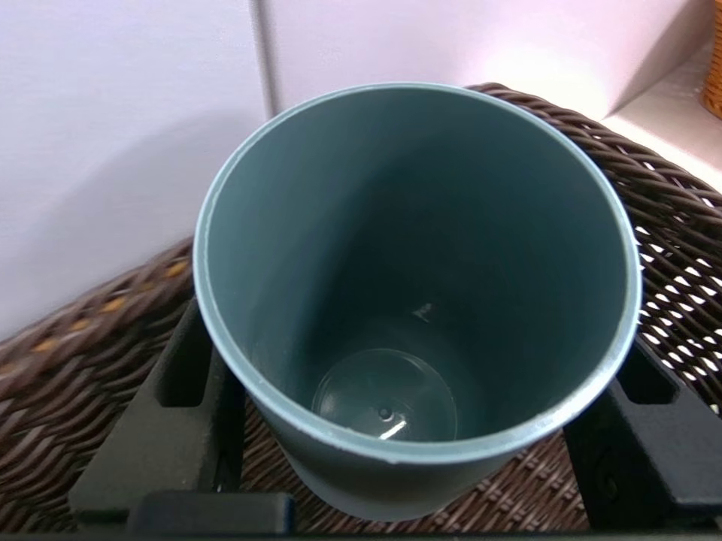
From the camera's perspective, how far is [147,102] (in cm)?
12.5

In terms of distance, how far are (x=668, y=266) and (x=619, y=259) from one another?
13.9cm

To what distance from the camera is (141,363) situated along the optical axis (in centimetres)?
15.1

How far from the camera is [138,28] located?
113 mm

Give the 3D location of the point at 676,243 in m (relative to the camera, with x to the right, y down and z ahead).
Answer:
(0.120, -0.010, 0.185)

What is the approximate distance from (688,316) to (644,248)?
3.2cm

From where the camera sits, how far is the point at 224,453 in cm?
8.2

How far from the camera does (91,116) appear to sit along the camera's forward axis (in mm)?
118

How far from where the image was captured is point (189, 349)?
0.311 feet

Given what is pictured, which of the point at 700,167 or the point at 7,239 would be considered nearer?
the point at 7,239

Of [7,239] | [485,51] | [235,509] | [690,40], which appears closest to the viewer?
[235,509]

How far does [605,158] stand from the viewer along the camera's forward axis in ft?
0.623

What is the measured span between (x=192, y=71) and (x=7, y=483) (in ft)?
0.435

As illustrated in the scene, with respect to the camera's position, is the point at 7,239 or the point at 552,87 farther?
the point at 552,87

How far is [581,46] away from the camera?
28.0 cm

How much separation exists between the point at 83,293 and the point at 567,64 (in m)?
0.276

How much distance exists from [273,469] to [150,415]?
146mm

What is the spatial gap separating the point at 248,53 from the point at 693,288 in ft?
0.596

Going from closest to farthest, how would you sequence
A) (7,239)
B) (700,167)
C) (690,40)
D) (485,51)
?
(7,239) → (485,51) → (700,167) → (690,40)

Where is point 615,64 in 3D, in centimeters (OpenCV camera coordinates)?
(17.1, -13.9, 32.7)

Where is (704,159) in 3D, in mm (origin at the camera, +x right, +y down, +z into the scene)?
(247, -80, 349)

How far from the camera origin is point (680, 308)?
195 mm

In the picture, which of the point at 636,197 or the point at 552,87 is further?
the point at 552,87
